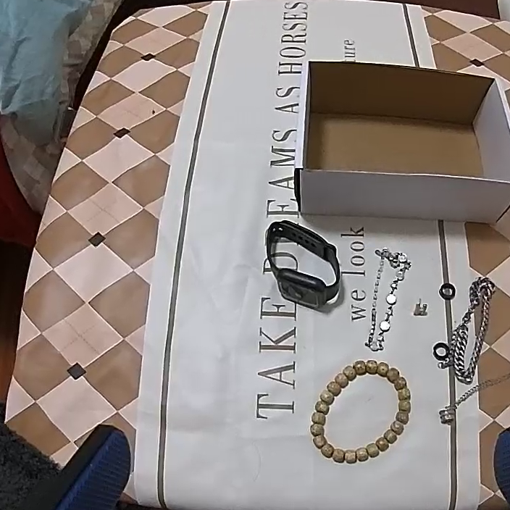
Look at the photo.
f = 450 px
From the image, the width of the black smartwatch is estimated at six centimetres.
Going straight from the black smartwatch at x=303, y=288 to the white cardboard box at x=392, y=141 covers eighteen centimetres.
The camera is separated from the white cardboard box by forty centimetres.
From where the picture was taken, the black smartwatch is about thirty-three centimetres away.
